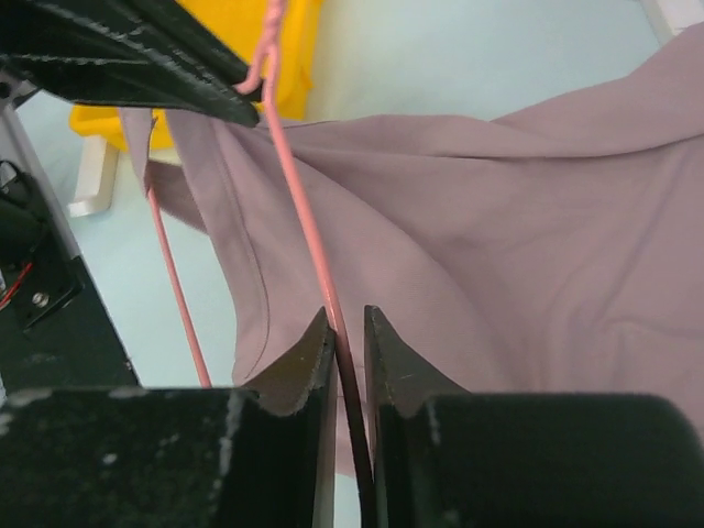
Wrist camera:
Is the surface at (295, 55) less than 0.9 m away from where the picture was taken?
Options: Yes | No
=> Yes
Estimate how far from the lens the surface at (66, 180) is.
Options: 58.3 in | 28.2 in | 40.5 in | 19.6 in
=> 19.6 in
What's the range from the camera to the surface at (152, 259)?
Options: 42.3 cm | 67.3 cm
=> 42.3 cm
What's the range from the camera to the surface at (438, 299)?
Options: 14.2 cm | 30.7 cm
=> 30.7 cm
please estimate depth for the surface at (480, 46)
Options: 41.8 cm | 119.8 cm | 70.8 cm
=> 41.8 cm
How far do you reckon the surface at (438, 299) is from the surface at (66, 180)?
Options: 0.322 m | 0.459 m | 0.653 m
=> 0.459 m
